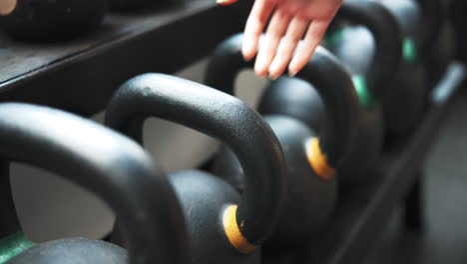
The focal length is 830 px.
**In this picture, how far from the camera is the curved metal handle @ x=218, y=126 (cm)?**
About 71.1 cm.

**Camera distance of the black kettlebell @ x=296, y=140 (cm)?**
About 92.2 cm.

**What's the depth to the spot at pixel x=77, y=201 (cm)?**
About 96.4 cm.

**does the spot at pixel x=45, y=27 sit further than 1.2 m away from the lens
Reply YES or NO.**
NO.

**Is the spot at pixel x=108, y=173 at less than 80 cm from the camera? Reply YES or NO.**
YES.

